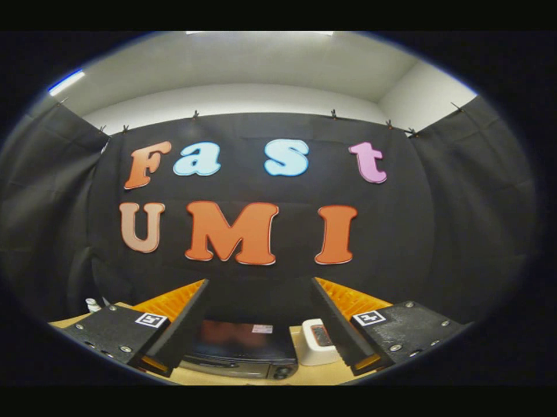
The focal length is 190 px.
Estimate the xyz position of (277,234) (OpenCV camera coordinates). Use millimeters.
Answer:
(-5, 115, 719)

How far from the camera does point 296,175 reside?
777 mm

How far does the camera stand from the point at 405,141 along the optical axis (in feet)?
2.866

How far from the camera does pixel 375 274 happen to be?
0.694 m

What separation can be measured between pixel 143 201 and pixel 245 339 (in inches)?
31.86

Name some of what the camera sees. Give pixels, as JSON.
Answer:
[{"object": "white container", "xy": [315, 342]}, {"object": "dark toaster oven", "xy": [239, 350]}]

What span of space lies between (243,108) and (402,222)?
1.867m

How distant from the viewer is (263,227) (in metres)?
0.723

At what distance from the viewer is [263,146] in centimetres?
81.4

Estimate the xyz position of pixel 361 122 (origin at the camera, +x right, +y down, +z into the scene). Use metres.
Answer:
(0.477, -0.555, 0.894)

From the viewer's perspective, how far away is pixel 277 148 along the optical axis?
80.8 centimetres

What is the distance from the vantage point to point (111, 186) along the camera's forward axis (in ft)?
2.466

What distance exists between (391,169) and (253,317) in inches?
39.07

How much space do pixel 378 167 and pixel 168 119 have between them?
201.8cm

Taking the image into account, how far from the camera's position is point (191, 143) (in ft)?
2.669
